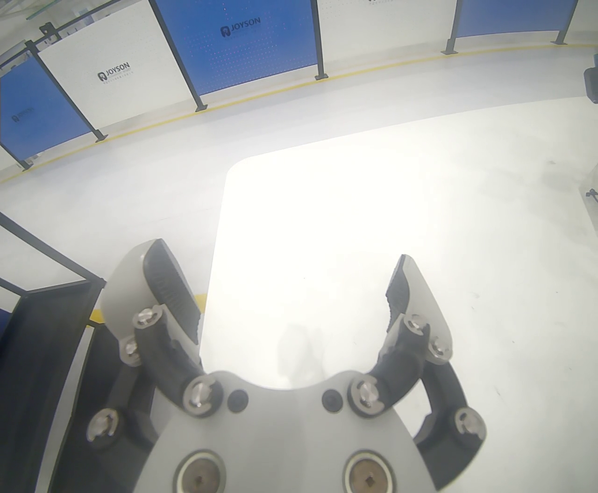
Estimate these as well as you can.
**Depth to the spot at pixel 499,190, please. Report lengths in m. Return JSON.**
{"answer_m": 0.293}

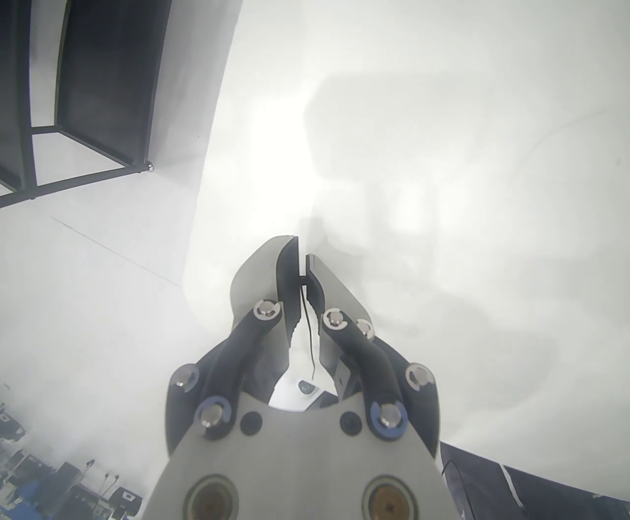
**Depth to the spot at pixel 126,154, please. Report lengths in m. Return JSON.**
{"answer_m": 0.782}

